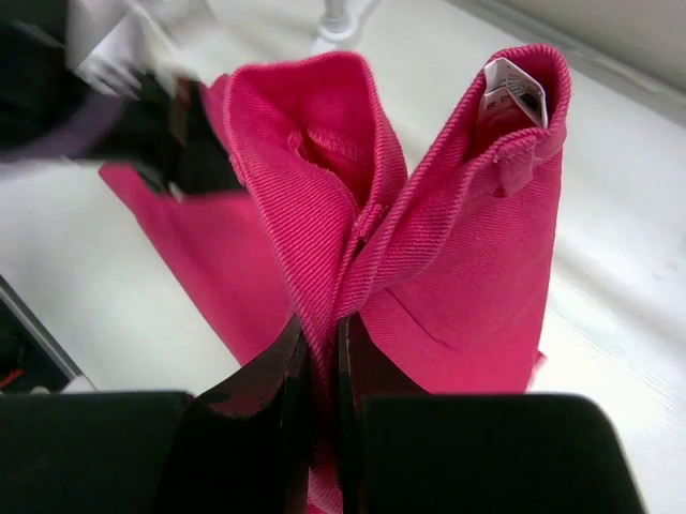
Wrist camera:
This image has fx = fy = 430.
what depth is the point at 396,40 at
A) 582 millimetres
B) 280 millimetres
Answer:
A) 582 millimetres
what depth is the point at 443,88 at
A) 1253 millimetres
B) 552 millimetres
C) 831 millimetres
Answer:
B) 552 millimetres
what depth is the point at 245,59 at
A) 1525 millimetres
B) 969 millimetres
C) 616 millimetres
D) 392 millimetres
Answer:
C) 616 millimetres
